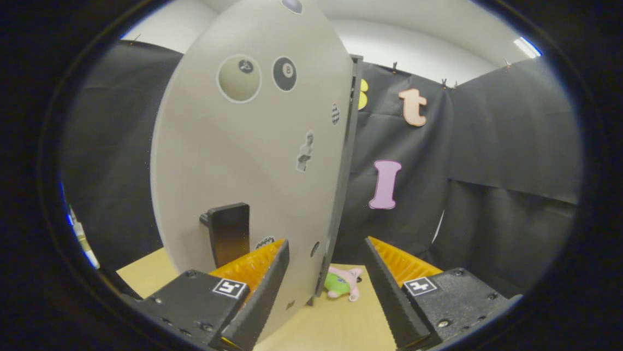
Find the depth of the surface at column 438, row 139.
35.6 inches
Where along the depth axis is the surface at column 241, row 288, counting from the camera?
2.6 inches
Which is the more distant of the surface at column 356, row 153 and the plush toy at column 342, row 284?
the surface at column 356, row 153
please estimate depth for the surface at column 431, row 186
36.5 inches
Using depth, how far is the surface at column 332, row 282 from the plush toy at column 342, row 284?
1.7 inches
